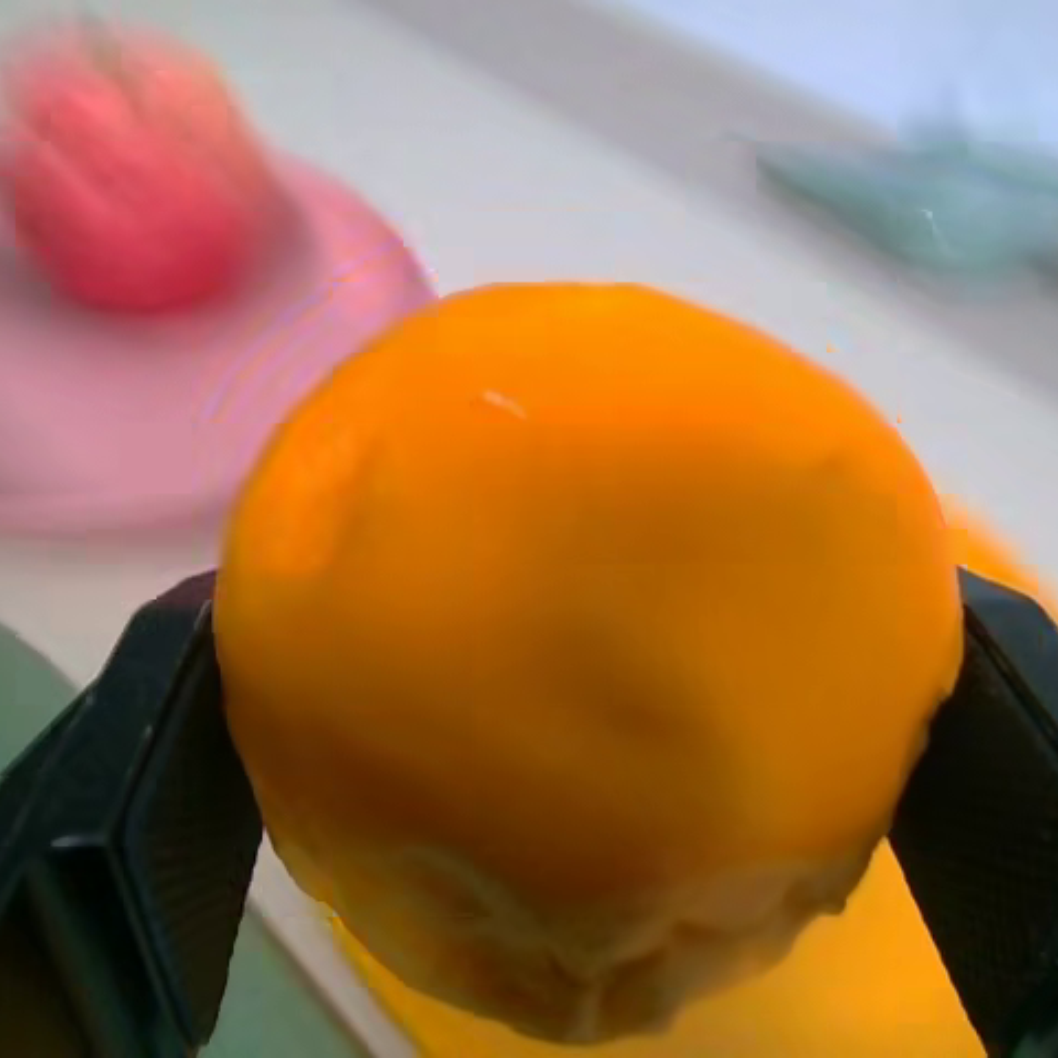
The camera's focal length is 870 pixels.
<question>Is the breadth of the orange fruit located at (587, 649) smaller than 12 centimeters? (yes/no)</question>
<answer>Yes</answer>
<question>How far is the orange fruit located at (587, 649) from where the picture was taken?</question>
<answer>58 millimeters from the camera.</answer>
